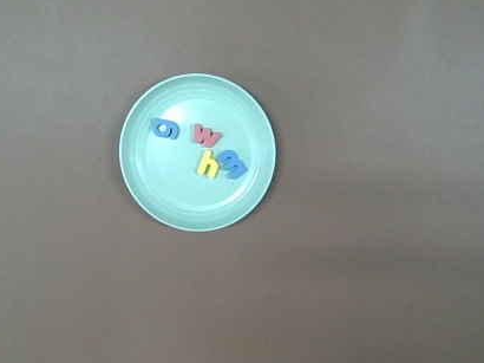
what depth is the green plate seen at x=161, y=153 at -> 603 millimetres
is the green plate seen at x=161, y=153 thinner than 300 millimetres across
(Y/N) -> Y
